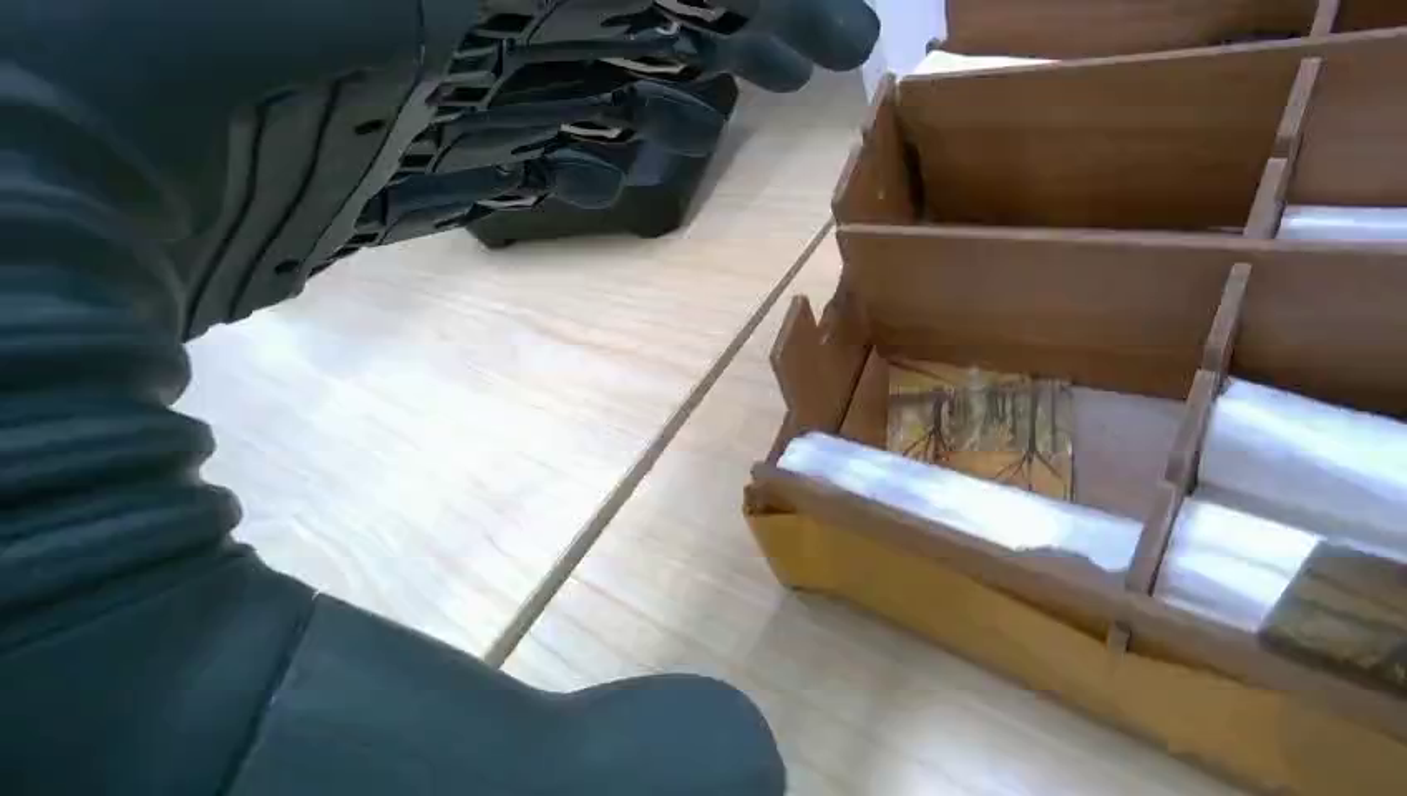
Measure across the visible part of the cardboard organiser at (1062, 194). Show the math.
True size ≈ 16.7 cm
Edges: (1075, 62), (1075, 707)
Apparent size = 707 − 62 = 645 px
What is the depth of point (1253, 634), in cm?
13.1
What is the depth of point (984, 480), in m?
0.19
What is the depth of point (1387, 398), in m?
0.16
